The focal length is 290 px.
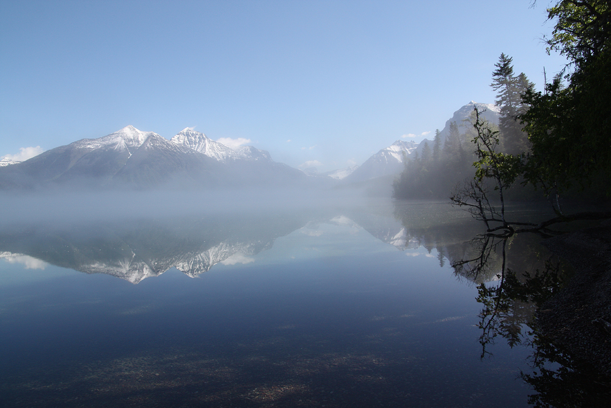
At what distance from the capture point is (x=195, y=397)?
9.40m

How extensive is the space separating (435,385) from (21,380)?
591 inches

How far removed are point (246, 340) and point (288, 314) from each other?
322 centimetres

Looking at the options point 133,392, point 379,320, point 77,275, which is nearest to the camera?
point 133,392

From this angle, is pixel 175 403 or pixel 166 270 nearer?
pixel 175 403

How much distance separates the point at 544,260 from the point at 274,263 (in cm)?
2123

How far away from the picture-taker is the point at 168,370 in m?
11.1

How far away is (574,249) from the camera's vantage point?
68.6 feet

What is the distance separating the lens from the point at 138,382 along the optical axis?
10641 millimetres

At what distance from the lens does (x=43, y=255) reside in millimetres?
37438

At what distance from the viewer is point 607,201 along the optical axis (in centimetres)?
4022

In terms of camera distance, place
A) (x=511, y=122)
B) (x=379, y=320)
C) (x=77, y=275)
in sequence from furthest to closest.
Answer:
1. (x=511, y=122)
2. (x=77, y=275)
3. (x=379, y=320)

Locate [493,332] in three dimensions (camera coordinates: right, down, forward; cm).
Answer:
(778, 531, 1216)

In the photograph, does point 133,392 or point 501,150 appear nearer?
point 133,392

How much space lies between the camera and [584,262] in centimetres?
1752

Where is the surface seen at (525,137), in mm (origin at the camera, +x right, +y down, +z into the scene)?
(42704, -12829, 57094)

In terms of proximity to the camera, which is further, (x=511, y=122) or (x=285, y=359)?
(x=511, y=122)

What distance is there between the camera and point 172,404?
9148 millimetres

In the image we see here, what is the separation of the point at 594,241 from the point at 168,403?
27045mm

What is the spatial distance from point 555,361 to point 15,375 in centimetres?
1960

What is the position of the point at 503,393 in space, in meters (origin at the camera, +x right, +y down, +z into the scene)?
(5.80, 5.56, 8.62)

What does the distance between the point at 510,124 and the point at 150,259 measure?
71943 millimetres

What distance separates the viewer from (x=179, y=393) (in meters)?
9.68
